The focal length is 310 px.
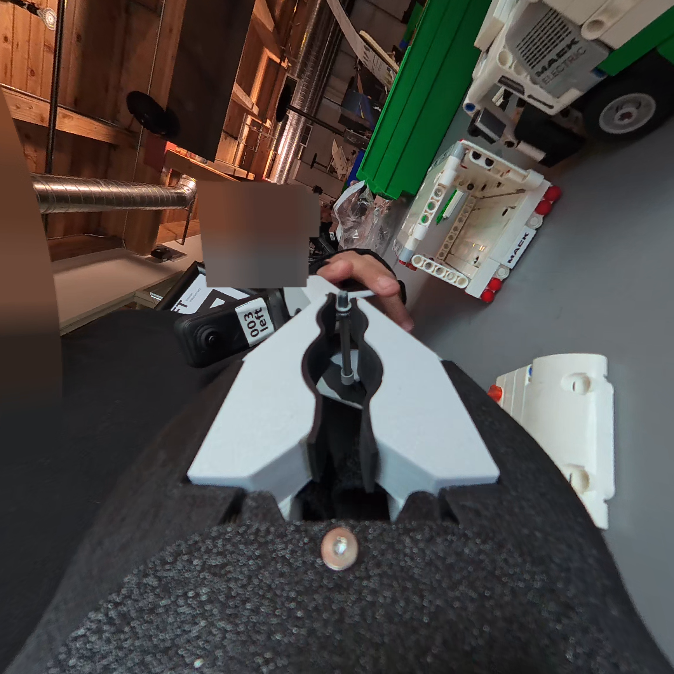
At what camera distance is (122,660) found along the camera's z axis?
0.134 ft

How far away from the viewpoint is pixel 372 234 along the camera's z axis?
612 mm

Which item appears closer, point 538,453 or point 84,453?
point 538,453

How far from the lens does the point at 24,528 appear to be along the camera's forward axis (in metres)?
0.178

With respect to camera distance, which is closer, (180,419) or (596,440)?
(180,419)

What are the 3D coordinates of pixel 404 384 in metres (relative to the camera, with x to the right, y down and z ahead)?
(0.019, 0.013, 0.086)

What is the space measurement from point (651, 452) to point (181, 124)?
458.1cm

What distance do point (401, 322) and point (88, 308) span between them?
331.3 centimetres

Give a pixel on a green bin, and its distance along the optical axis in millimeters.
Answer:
(417,80), 446 millimeters

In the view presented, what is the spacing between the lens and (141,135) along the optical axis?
3477mm

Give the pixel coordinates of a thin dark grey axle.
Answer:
[346,347]

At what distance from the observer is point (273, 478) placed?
6.7cm

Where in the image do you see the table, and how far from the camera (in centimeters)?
[638, 282], 11.2 centimeters

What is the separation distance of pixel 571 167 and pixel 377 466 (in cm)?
20.3

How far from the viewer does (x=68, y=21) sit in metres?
2.625

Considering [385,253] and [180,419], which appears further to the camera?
[385,253]

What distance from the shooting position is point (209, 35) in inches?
127.02

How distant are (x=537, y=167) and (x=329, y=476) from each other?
0.275 m

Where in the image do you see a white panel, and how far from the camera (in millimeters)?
(566,424), 108 millimeters

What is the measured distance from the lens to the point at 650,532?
8.5 cm

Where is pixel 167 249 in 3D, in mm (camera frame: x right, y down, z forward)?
(-2281, -1207, 4304)
